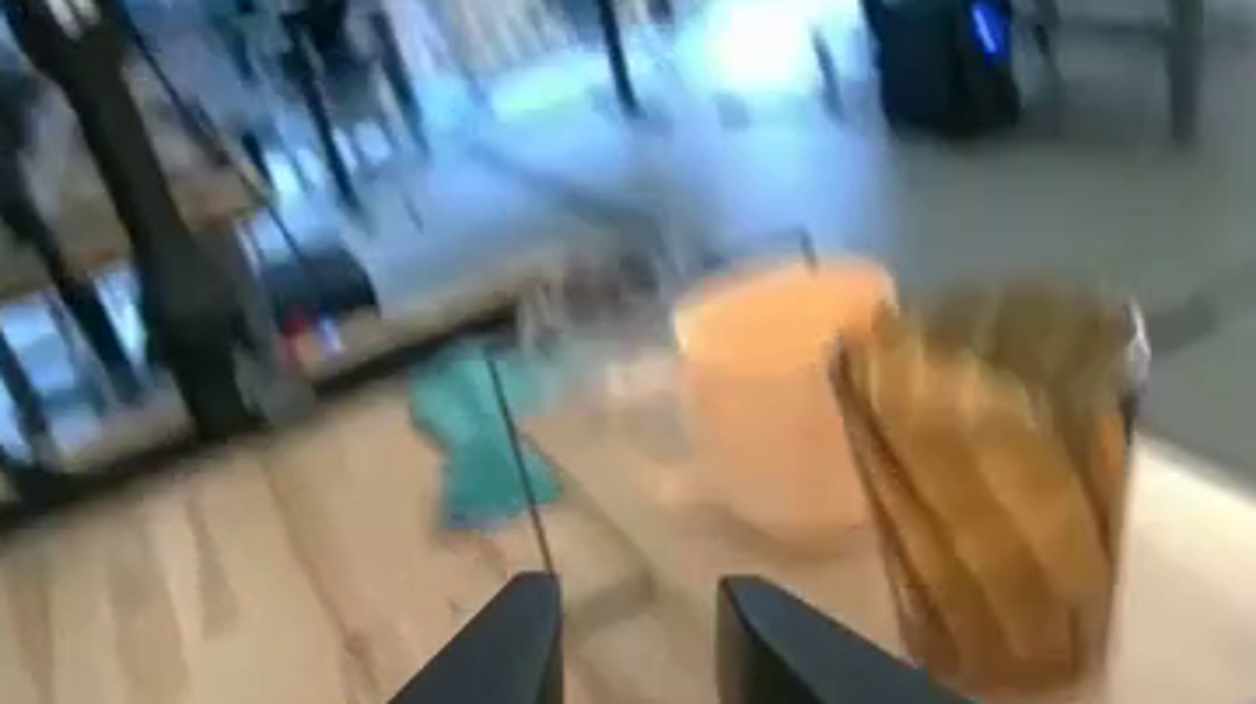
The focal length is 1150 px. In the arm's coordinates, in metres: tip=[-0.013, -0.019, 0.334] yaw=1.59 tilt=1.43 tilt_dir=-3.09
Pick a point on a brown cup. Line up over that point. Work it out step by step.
Brown cup: pixel (995, 485)
Going straight down, the gripper lands: below the picture
Error right in the picture ≈ 0.086 m
Error up in the picture ≈ 0.184 m
Picture right, in the arm's axes = (cos(yaw), sin(yaw)) = (cos(1.59), sin(1.59)) = (-0.019, 1.000)
Picture up, in the arm's axes = (-sin(yaw), cos(yaw)) = (-1.000, -0.019)
Move = error right · picture right + error up · picture up = 0.086 · (-0.019, 1.000) + 0.184 · (-1.000, -0.019) = (-0.186, 0.083) m
Goal = tip + move = (-0.013, -0.019) + (-0.186, 0.083) = (-0.199, 0.064) m
Length of the move = √((-0.186)² + 0.083²) = 0.204 m
Lined up before moving (within 0.02 m)? 0.204 ≥ 0.02, so no
